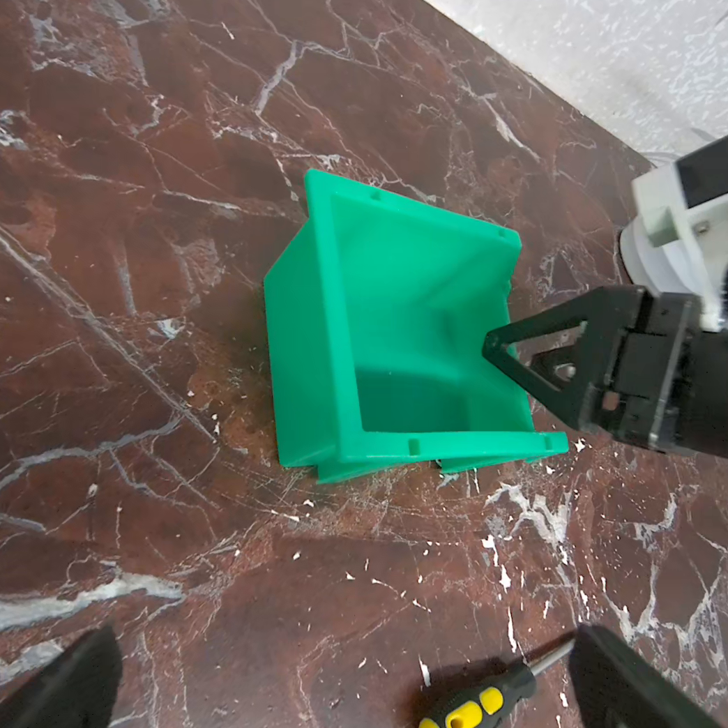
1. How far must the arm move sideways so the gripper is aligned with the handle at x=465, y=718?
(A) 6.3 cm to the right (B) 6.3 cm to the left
A
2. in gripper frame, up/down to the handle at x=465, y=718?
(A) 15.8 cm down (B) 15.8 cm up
A
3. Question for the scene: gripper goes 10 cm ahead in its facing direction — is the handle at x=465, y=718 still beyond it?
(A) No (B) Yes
A
